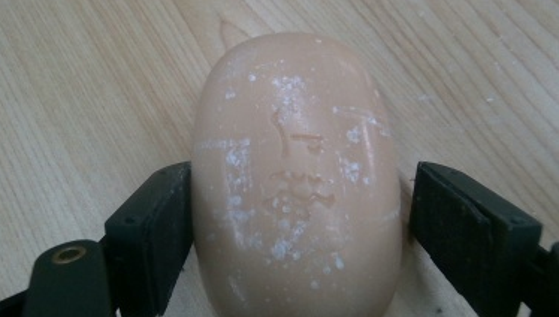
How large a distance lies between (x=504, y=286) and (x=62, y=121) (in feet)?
0.46

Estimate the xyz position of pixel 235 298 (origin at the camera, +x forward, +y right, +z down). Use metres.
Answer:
(0.072, -0.010, 0.032)

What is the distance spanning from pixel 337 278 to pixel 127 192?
7.6 centimetres

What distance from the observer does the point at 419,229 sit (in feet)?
0.29

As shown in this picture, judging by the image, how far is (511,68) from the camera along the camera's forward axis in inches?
4.64

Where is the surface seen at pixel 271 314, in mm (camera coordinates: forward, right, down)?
(70, -2, 34)

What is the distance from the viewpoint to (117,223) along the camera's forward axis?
0.06m

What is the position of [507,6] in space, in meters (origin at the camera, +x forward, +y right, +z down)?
(0.125, 0.087, -0.058)

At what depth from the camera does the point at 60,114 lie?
0.12 metres

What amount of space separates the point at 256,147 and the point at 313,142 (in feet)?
0.04

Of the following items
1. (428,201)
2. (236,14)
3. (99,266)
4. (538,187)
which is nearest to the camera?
(99,266)

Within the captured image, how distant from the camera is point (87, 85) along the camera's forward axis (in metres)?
0.12

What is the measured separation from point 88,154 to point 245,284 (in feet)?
0.26

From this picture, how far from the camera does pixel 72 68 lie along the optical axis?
4.83 inches

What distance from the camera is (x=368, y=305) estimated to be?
0.07 metres

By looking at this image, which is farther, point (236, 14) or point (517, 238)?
point (236, 14)

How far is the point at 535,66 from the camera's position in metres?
0.12

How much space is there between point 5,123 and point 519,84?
186 mm

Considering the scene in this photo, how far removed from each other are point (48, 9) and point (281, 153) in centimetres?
12.3

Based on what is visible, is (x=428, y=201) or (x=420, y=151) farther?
(x=420, y=151)

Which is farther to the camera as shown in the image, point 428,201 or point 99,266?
point 428,201

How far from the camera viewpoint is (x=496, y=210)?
0.07 m

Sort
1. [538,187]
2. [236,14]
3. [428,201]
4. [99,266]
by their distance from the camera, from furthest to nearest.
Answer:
[236,14]
[538,187]
[428,201]
[99,266]
